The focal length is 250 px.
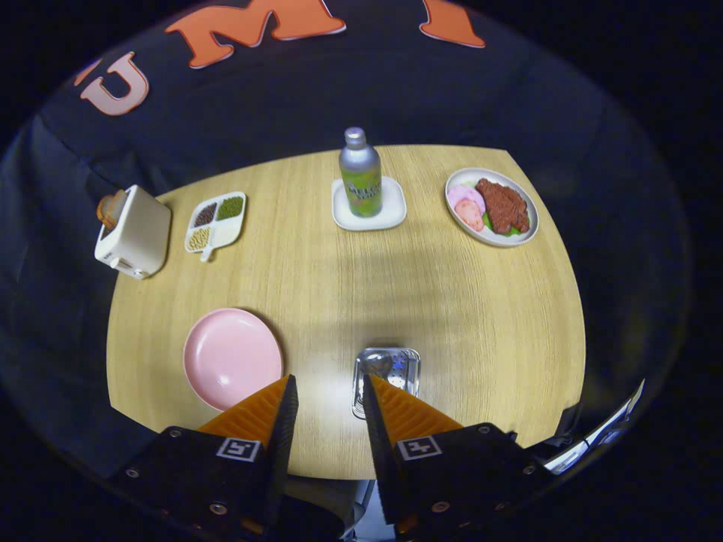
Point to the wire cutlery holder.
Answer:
(386, 371)

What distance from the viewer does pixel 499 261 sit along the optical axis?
40.2 cm

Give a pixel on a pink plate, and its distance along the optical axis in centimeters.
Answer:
(232, 357), 36.2 centimeters

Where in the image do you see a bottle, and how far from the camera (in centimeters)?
(360, 175), 34.2 centimeters

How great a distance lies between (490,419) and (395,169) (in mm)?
593

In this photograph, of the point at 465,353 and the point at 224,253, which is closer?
the point at 465,353

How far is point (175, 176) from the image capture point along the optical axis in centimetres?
61.6

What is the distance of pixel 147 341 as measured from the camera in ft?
1.280

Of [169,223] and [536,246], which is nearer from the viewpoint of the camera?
[536,246]

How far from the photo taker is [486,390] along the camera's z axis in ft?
1.025

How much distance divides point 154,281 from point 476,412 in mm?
749

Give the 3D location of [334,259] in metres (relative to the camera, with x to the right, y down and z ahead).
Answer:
(-0.046, -0.024, 0.429)

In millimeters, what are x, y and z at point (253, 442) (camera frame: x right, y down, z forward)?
(-36, 70, 60)

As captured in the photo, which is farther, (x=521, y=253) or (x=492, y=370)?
(x=521, y=253)

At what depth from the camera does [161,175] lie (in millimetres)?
592

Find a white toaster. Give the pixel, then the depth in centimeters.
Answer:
[135,232], 35.6 centimeters

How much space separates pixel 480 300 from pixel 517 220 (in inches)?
8.20

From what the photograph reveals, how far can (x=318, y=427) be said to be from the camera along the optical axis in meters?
0.311

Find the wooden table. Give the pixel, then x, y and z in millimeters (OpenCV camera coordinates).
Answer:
(444,316), at (134, 81, 371)

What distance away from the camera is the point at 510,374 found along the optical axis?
0.317 meters

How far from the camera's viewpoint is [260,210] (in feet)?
1.635

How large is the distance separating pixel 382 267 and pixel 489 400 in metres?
0.318
